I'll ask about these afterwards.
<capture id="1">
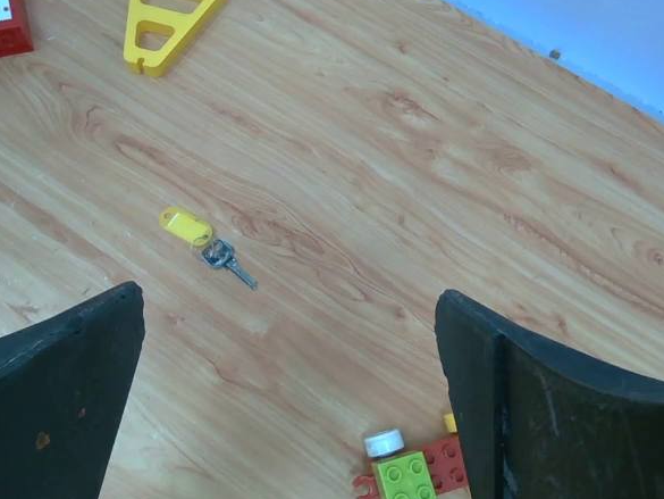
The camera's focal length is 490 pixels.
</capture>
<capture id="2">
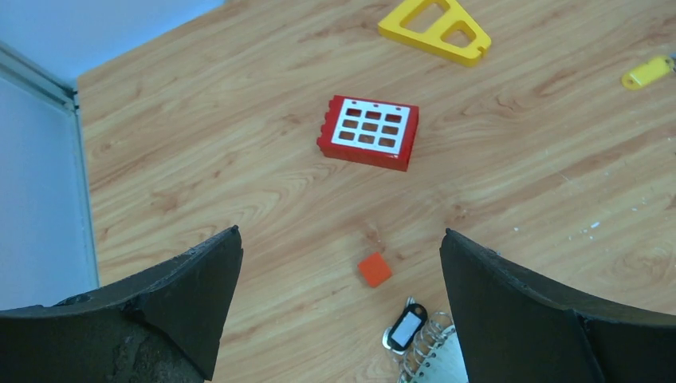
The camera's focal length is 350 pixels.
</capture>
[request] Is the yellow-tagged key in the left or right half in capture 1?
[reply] left
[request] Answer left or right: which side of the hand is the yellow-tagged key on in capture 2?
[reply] right
